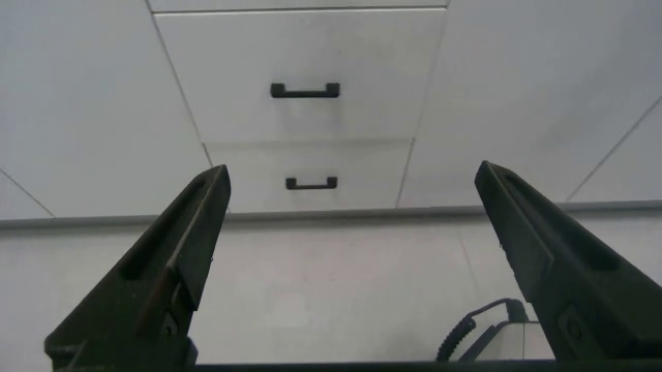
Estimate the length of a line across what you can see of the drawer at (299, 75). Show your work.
Physical size ≈ 36.6 cm
Edges: (178, 79), (429, 72)
Size in the image = √((429 − 178)² + (79 − 72)²) = 251 px
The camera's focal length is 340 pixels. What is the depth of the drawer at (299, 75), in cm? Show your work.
Depth = focal length × physical size ÷ size in the image = 340 × 36.6 ÷ 251 = 49.6 cm
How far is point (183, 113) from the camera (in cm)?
53.1
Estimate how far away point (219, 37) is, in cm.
44.1
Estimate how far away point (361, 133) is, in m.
0.583
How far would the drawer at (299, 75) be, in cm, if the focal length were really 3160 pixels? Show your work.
Depth = focal length × physical size ÷ size in the image = 3160 × 36.6 ÷ 251 = 460.8 cm
